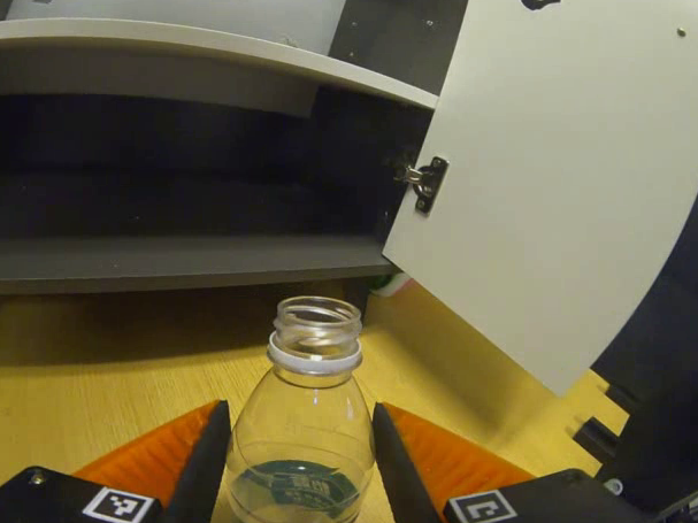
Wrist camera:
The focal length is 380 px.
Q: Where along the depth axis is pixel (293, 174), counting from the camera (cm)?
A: About 54.1cm.
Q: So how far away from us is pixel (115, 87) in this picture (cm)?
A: Pixel (115, 87) sits about 33.4cm away.
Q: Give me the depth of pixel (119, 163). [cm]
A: Depth: 39.0cm.
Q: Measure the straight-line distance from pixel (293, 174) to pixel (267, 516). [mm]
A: Somewhere around 510mm.
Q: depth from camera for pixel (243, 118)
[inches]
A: It's about 18.2in away.
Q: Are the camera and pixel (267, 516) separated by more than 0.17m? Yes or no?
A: no
